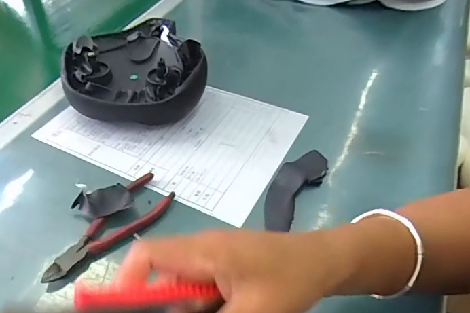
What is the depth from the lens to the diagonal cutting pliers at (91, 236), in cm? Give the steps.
Edges: (43, 273), (175, 193)
True size parallel to the image plane ≈ 15.4 cm
Size in pixels = √((175 - 43)² + (273 - 193)²) = 154 px
Focal length ≈ 390 px
Depth = focal length × true size / size in pixels = 390 × 15.4 / 154 = 39.0 cm
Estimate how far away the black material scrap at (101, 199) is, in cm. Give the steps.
Edges: (70, 207), (132, 196)
True size parallel to the image plane ≈ 6.5 cm
Size in pixels = √((132 - 70)² + (207 - 196)²) = 63 px
Depth = focal length × true size / size in pixels = 390 × 6.5 / 63 = 40.2 cm
